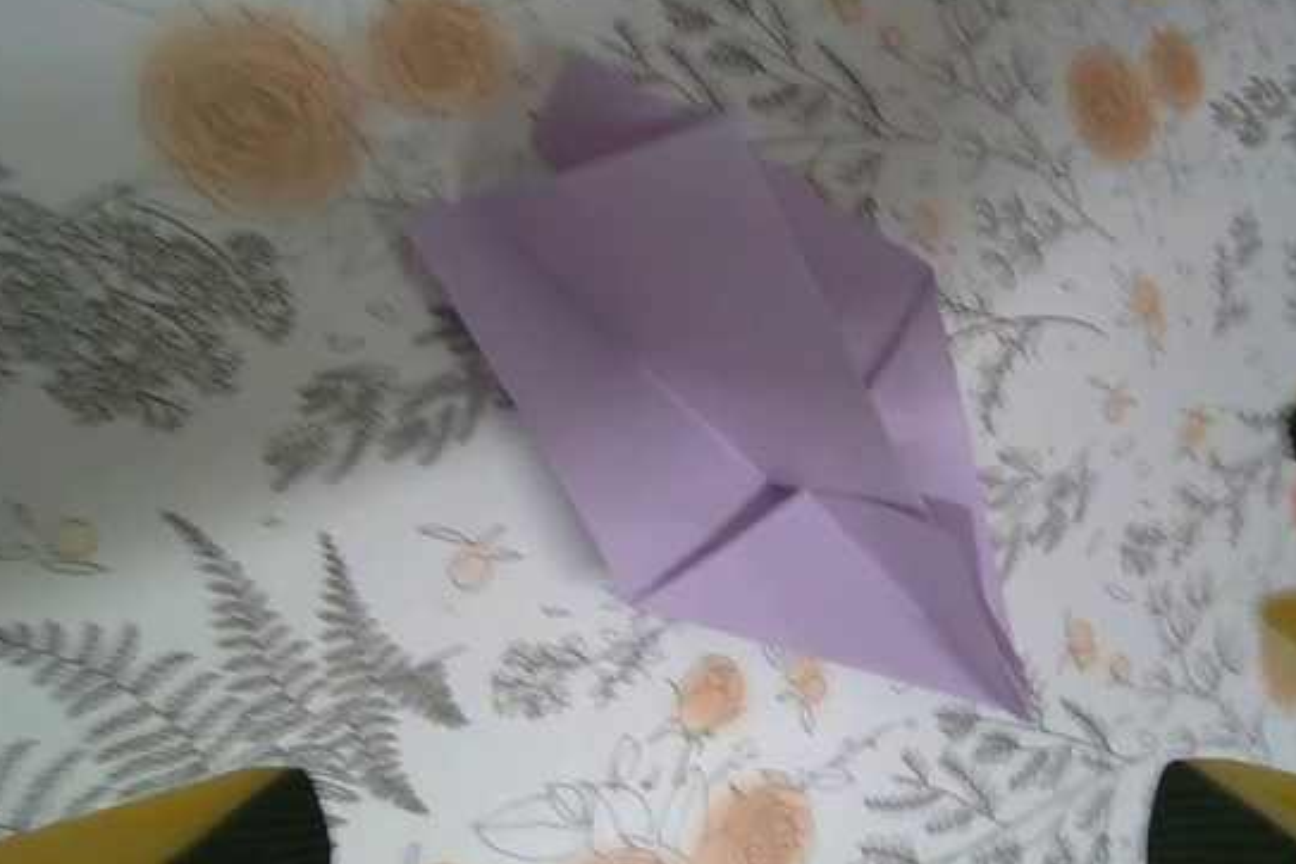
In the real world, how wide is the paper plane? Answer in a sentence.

The paper plane measures 10.8 cm across.

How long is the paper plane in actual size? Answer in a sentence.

The longest side of the paper plane is approximately 18.4 cm.

